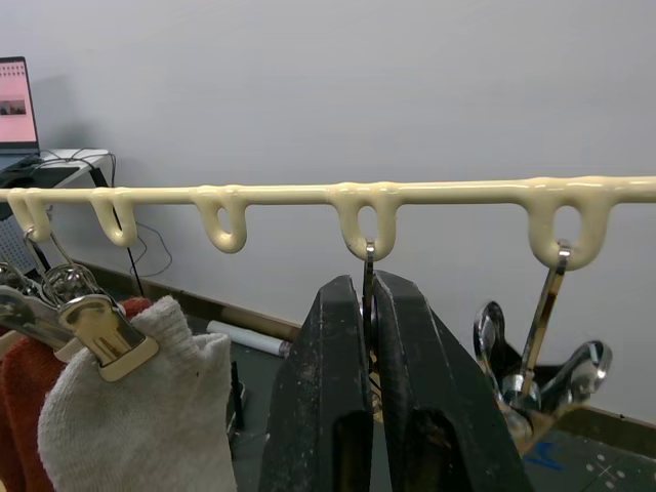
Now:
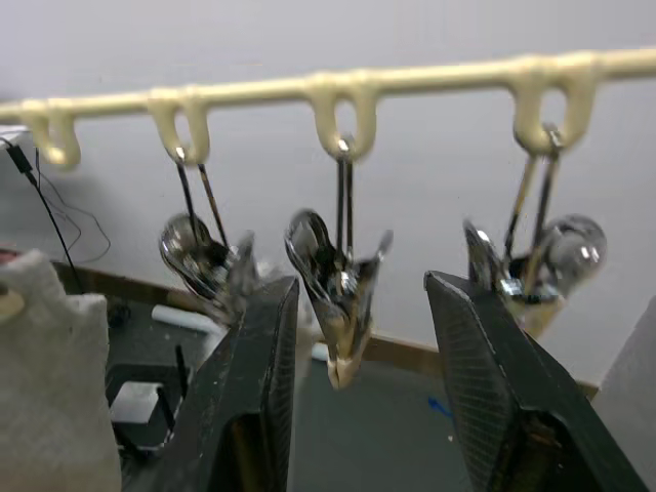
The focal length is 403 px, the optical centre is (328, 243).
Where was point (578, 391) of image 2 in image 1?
on the gripper
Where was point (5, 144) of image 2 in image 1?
[88, 166]
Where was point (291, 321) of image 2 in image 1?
on the gripper
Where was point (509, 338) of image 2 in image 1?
on the gripper
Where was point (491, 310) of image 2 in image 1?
on the gripper
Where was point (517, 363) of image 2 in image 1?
on the gripper
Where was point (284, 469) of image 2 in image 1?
on the gripper
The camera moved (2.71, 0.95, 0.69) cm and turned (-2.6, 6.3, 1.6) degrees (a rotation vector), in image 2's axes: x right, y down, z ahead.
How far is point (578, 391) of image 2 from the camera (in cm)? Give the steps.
Same point in image 1: it moves with the camera, so can't triangulate
Estimated depth ≈ 6.3 cm
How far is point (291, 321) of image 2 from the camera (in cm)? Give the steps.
Same point in image 1: it moves with the camera, so can't triangulate
Estimated depth ≈ 8.3 cm
